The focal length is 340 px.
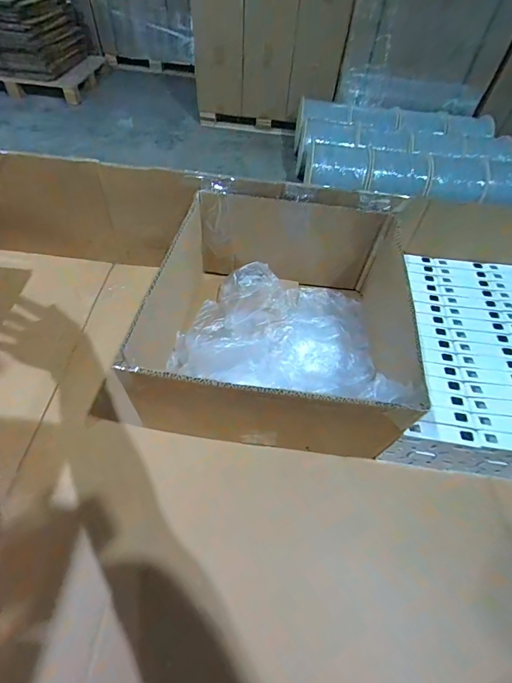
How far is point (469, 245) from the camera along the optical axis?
2.417 feet

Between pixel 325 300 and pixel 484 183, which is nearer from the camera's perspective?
pixel 325 300

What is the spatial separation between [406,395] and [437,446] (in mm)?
87

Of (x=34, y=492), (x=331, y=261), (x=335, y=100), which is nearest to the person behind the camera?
(x=34, y=492)

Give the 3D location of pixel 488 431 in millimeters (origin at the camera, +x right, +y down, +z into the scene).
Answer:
(262, 101, 380)

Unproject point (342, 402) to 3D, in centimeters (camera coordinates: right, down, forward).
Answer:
(8.0, 5.7, 31.4)

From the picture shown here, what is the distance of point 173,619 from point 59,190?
580 millimetres

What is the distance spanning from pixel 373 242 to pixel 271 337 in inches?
8.79

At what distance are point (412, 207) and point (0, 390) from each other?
632 mm

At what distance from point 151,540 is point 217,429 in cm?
13.5

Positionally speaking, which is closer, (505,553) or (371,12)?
(505,553)

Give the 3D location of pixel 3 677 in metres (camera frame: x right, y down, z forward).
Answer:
(-0.217, 0.288, 0.290)

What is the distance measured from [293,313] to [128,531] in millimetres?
368

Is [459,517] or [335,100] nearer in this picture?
[459,517]

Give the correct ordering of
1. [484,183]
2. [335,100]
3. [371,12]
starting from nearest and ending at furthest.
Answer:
[484,183] < [371,12] < [335,100]

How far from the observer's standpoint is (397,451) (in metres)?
0.408

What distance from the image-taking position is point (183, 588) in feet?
1.127

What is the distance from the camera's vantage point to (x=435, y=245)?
85.2cm

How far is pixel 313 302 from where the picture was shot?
571 millimetres

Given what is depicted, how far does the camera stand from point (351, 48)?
2.021 meters

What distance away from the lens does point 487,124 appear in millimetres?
1752

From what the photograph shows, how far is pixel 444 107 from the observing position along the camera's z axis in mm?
1943

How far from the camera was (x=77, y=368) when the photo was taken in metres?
0.490
